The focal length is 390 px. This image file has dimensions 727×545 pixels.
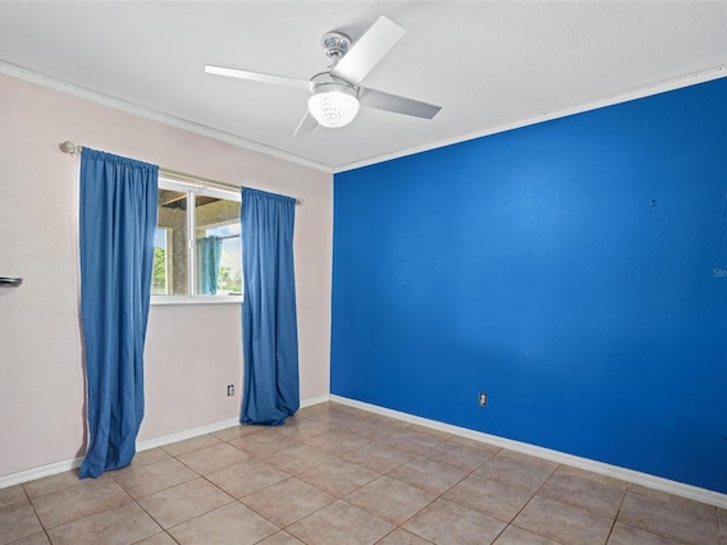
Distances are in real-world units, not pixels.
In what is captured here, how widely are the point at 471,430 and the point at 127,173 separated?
3577mm

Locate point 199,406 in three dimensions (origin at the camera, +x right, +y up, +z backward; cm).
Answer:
(-147, -119, -346)

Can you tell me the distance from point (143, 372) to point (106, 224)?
3.88 feet

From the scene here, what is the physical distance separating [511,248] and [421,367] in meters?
1.43

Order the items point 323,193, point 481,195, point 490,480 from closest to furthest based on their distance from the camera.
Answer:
point 490,480 < point 481,195 < point 323,193

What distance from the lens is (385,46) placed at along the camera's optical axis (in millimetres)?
1784

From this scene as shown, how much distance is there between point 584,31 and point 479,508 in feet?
9.31

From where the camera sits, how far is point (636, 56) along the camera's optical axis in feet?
8.06

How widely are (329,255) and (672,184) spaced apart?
3206 millimetres

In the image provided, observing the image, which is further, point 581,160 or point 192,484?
point 581,160

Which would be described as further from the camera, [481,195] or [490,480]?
[481,195]

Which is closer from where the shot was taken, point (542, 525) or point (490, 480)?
point (542, 525)

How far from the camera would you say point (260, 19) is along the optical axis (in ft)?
6.80

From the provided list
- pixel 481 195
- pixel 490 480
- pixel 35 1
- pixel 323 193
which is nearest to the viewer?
pixel 35 1

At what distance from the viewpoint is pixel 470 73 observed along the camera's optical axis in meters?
2.65

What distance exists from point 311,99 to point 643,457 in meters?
3.20

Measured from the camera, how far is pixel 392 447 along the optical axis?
3.38 meters

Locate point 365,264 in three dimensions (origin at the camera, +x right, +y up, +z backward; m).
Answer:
(0.02, 0.09, -4.42)

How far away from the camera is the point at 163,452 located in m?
3.10

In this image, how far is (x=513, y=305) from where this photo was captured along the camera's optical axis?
3.39 metres

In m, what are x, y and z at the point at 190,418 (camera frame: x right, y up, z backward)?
(-1.52, -1.28, -3.40)

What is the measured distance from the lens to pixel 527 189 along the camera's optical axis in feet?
11.0

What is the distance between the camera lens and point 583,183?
10.1ft
